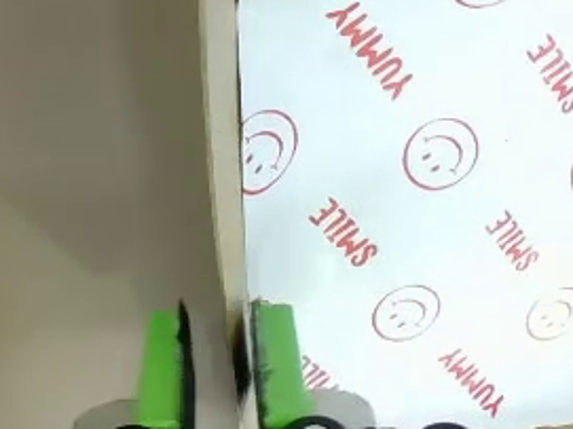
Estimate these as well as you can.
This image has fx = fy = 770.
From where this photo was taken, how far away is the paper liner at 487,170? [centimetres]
I'd say 17.4 cm.

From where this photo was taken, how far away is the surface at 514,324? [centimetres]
I'd say 20.1 cm.

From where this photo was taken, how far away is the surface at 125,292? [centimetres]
I'd say 17.4 cm.

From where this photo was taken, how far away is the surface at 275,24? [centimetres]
I'd say 14.6 cm.

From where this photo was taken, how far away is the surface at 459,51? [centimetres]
I'd say 15.8 cm.

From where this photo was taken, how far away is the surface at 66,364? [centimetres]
I'd say 18.1 cm.

